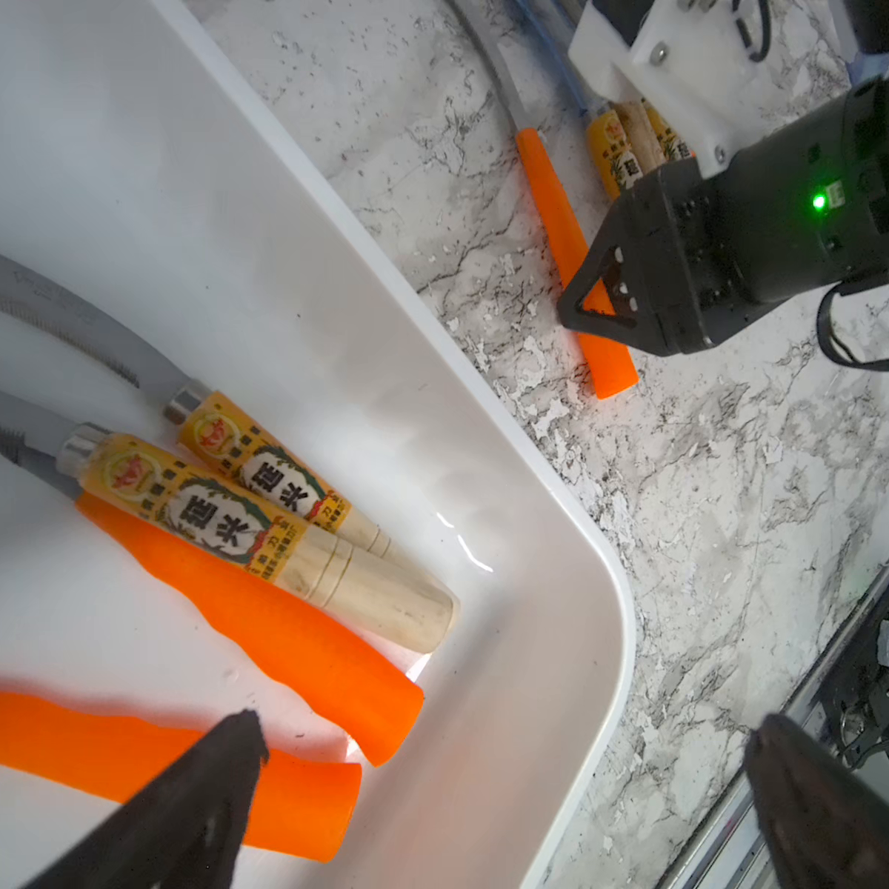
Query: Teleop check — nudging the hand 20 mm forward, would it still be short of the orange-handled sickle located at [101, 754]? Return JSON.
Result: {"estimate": true}
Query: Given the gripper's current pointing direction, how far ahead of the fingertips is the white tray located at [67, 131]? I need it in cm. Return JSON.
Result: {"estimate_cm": 14.6}
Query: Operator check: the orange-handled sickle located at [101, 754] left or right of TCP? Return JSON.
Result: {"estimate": "left"}
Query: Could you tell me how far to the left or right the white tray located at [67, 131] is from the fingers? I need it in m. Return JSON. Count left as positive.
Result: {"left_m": 0.153}
